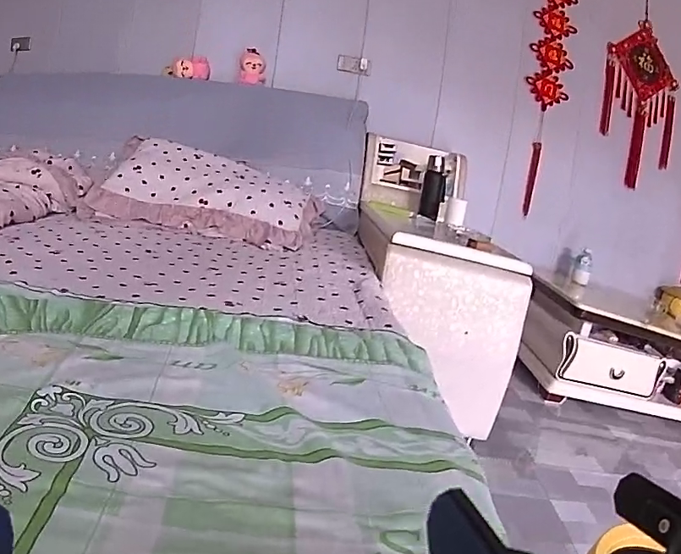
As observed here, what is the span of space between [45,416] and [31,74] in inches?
92.11

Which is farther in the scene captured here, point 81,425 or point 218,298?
point 218,298

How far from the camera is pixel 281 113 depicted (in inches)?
86.69

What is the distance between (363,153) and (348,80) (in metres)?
0.453

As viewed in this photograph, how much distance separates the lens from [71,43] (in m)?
2.232

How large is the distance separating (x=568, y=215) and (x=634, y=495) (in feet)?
8.958

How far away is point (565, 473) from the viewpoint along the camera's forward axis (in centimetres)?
157.5

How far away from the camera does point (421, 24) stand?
2.364 m

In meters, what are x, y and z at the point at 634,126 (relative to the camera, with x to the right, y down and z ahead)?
(1.698, -0.886, 2.531)

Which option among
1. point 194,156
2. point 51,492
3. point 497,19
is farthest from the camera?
point 497,19

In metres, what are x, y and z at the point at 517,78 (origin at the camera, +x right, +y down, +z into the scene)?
(0.947, -1.025, 2.448)

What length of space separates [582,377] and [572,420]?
0.650 ft

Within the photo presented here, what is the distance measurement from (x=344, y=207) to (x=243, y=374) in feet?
4.875

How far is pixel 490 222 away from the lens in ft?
8.570

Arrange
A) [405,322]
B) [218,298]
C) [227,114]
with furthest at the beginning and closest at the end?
[227,114] → [405,322] → [218,298]

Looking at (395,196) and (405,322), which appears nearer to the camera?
(405,322)

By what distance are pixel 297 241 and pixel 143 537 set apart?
1.376 meters

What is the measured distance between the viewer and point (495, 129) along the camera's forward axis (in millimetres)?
2507

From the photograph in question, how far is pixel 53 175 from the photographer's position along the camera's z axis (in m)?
1.605

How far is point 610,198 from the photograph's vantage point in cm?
262.0

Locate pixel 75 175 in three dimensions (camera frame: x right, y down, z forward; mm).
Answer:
(-945, -401, 1714)

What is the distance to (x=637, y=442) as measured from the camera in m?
1.947

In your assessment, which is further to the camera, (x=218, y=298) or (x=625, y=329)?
(x=625, y=329)
